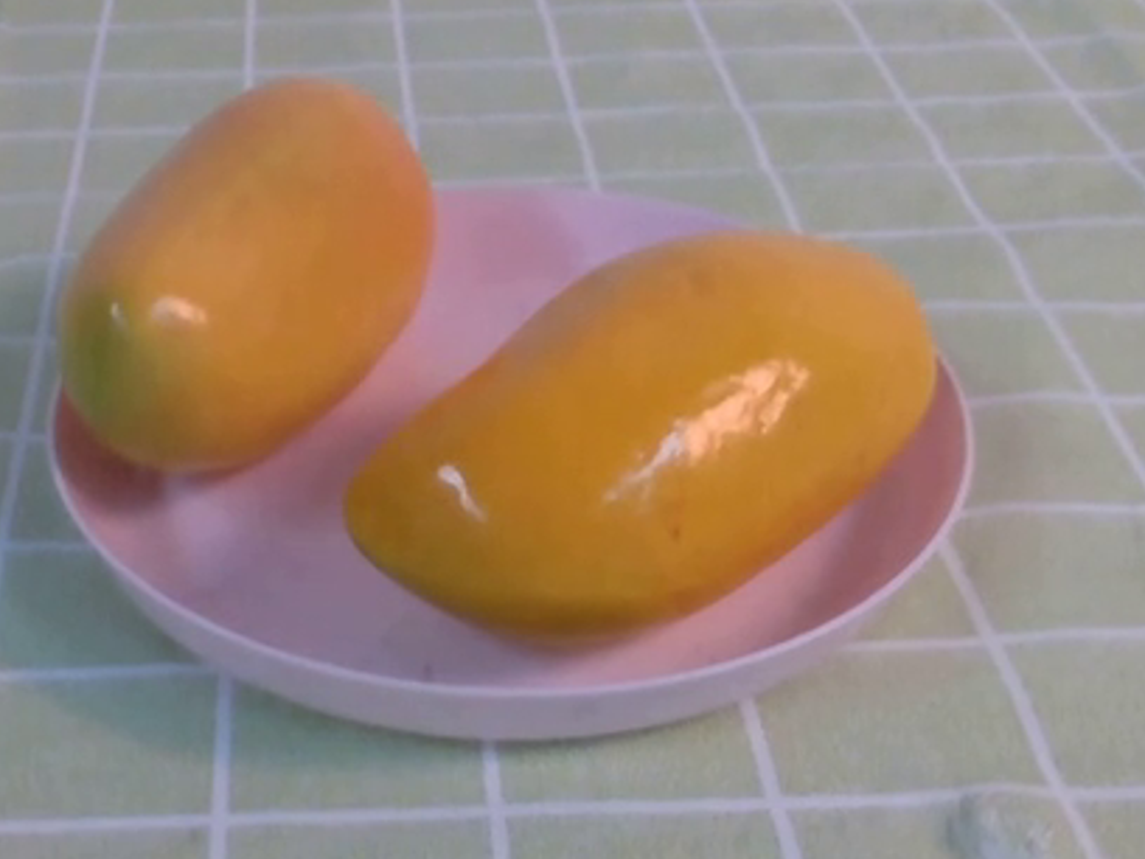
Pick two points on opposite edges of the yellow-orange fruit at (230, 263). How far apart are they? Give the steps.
Actual size ≈ 6.0 cm
Edge pixels: (145, 178), (354, 386)
Apparent size = √((354 - 145)² + (386 - 178)²) = 295 px
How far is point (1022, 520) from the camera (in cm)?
34.6
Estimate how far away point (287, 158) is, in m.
0.334
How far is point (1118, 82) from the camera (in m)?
0.500
